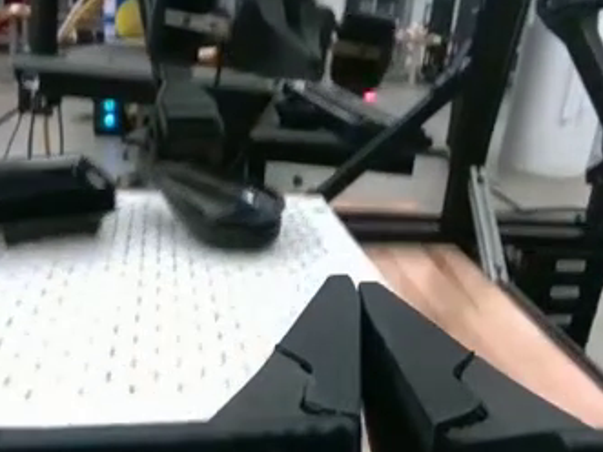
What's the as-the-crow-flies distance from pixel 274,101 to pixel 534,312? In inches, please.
27.6 in
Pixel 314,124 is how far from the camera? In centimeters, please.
107.3 cm
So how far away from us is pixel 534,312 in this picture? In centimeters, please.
61.0 cm
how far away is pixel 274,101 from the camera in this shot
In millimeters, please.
1150 mm
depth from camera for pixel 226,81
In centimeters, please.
101.8 cm
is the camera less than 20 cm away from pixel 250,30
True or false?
False
